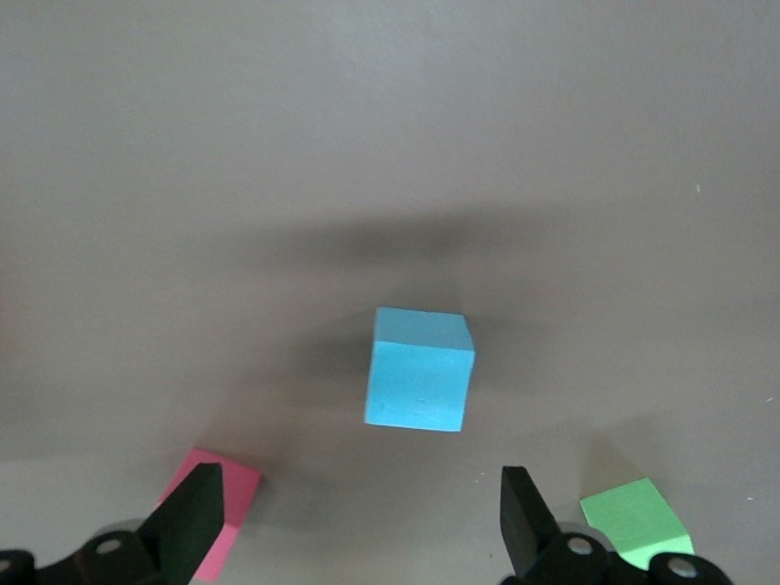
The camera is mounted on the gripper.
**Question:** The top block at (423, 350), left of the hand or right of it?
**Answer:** right

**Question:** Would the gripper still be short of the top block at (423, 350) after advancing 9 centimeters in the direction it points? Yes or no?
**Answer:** yes

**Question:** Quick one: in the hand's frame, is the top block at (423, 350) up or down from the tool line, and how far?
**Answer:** 2.1 centimeters up

